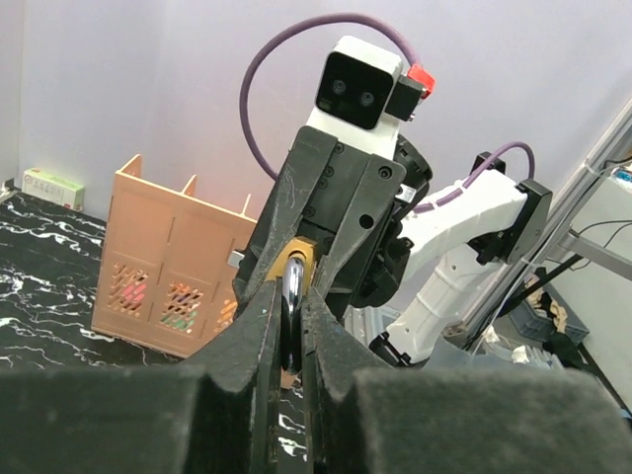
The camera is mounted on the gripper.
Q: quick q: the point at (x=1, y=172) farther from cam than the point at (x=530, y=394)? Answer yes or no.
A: Yes.
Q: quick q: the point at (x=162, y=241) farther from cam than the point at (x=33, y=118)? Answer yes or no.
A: No.
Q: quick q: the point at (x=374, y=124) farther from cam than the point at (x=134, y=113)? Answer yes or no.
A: No.
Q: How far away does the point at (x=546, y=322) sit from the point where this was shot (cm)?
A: 259.6 cm.
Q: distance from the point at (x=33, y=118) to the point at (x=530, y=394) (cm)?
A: 99.4 cm.
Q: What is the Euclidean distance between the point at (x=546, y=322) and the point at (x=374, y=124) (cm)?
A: 275.5 cm.
